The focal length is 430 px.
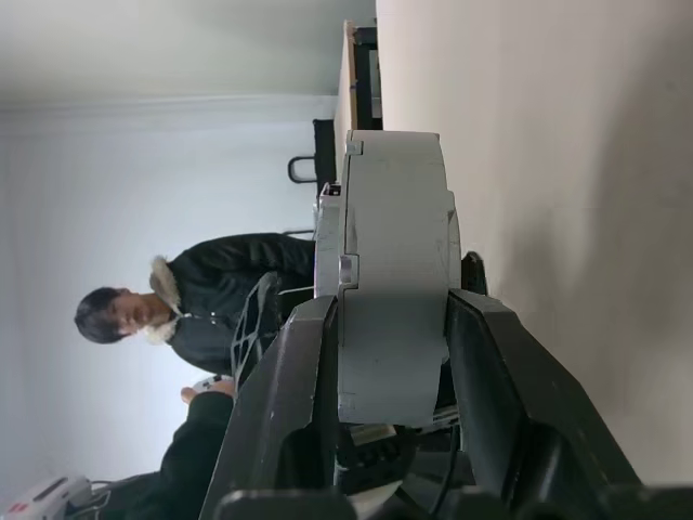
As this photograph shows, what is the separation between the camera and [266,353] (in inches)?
2.86

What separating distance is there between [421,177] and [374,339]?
0.138ft

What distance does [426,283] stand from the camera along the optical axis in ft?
0.316

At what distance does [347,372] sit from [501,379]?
0.044 meters

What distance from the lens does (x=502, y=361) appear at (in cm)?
6.9

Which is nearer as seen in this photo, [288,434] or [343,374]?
[288,434]

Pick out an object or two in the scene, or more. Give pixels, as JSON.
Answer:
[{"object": "dark jacket", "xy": [217, 304]}]

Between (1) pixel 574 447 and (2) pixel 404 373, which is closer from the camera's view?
(1) pixel 574 447

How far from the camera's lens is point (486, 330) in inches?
3.00

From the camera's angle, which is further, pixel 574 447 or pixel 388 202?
pixel 388 202

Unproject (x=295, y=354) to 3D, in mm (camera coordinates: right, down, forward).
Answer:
(-8, 16, 71)

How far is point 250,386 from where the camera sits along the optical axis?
0.067 m

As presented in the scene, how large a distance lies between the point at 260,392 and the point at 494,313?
0.147ft

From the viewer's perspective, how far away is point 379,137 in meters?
0.116

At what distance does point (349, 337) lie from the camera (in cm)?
9.9

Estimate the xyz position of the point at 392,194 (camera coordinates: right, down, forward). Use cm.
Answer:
(1.3, -1.6, 10.4)

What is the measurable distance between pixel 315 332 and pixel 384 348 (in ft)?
0.098

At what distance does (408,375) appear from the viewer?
0.105 m
